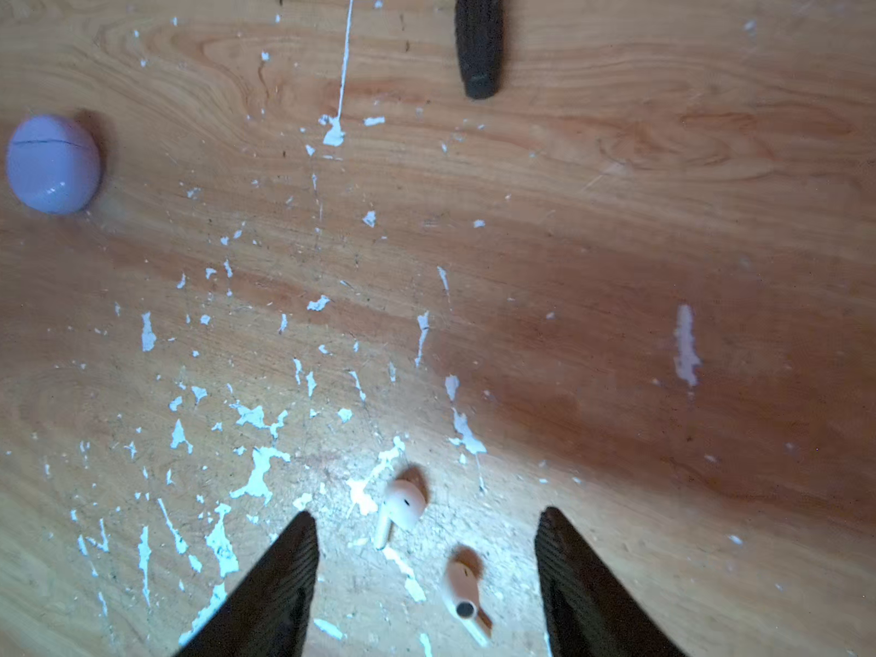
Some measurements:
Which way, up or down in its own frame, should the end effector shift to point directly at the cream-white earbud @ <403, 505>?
down
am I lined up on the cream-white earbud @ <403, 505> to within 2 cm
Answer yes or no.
no
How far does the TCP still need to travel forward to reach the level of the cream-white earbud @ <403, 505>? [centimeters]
about 4.0 cm
